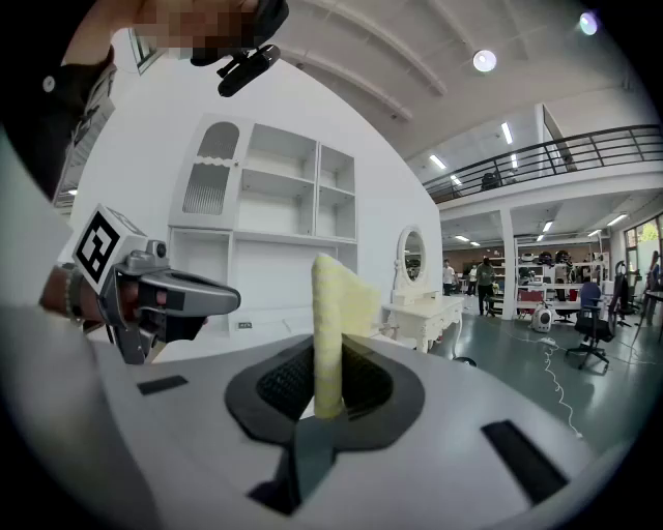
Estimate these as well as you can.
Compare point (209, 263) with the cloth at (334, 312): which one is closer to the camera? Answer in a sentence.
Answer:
Comparing point (209, 263) with the cloth at (334, 312), the nearer to the camera is the cloth at (334, 312).
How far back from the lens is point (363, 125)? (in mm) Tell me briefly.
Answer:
The z-distance from the camera to point (363, 125) is 1423 millimeters.
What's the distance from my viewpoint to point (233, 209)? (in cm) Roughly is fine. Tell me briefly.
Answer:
The depth of point (233, 209) is 61 centimeters.
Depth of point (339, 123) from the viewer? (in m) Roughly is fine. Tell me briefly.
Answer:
Point (339, 123) appears at a camera distance of 1.24 meters.
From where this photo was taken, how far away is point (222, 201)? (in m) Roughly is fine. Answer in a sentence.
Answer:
From the viewpoint of this photo, point (222, 201) is 0.59 meters away.
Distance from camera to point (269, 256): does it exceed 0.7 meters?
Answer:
yes
